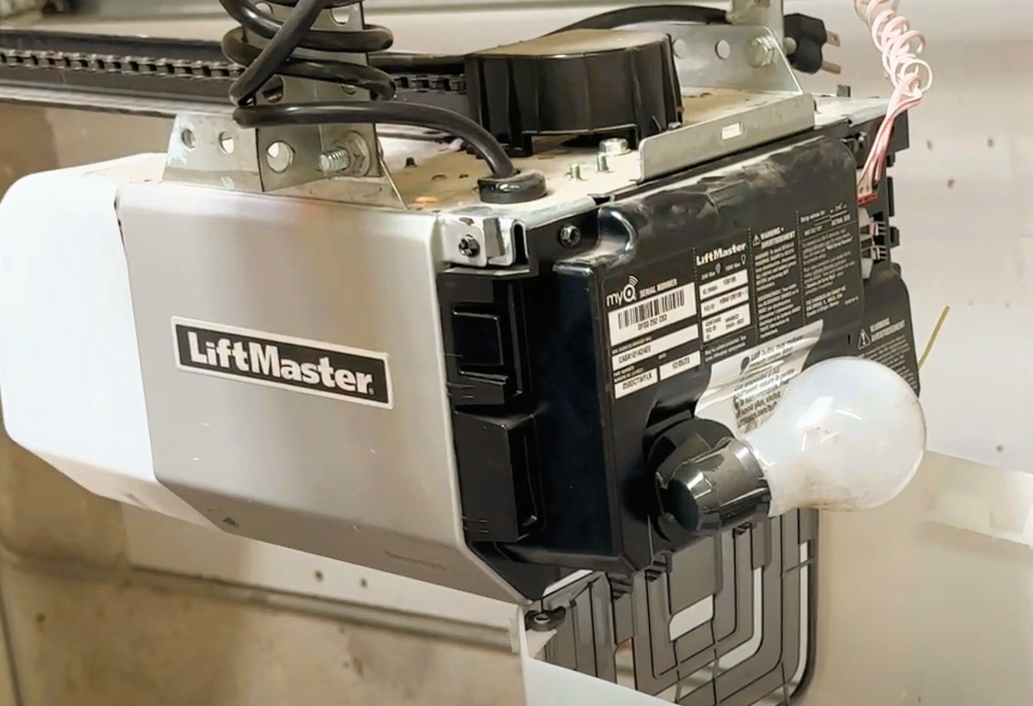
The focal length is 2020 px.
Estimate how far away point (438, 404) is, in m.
0.867
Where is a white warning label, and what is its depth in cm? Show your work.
Location: (756, 380)
Endpoints: (705, 418), (823, 324)
Size in the image = sqrt((823 - 705)^2 + (418 - 324)^2) = 151 px
Physical size: about 6.9 cm
Depth = focal length * physical size / size in the image = 2020 * 6.9 / 151 = 92.3 cm
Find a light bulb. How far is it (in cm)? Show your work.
Location: (805, 451)
Endpoints: (664, 509), (919, 405)
Size in the image = sqrt((919 - 664)^2 + (509 - 405)^2) = 275 px
Physical size: about 12.2 cm
Depth = focal length * physical size / size in the image = 2020 * 12.2 / 275 = 89.6 cm
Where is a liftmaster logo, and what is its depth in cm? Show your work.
Location: (282, 361)
Endpoints: (174, 337), (388, 383)
Size in the image = sqrt((388 - 174)^2 + (383 - 337)^2) = 219 px
Physical size: about 9.9 cm
Depth = focal length * physical size / size in the image = 2020 * 9.9 / 219 = 91.3 cm
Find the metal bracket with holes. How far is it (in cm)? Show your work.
Location: (726, 97)
Endpoints: (641, 173), (780, 48)
Size in the image = sqrt((780 - 641)^2 + (173 - 48)^2) = 187 px
Physical size: about 9.3 cm
Depth = focal length * physical size / size in the image = 2020 * 9.3 / 187 = 100.5 cm
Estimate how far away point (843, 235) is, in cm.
94.1
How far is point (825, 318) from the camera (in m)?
0.946
